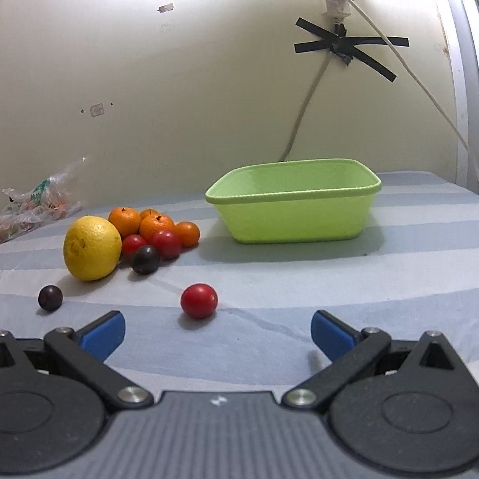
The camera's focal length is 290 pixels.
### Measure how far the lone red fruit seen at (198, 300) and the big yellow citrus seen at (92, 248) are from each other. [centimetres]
12.4 cm

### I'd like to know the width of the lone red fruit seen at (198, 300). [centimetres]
Around 2.6 cm across.

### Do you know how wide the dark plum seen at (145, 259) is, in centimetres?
Roughly 2.9 cm.

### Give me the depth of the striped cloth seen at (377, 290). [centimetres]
I'd estimate 18.0 cm.

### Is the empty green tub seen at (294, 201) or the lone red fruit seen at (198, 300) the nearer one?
Pretty sure it's the lone red fruit.

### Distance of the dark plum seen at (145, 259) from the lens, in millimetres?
Estimated at 256 mm.

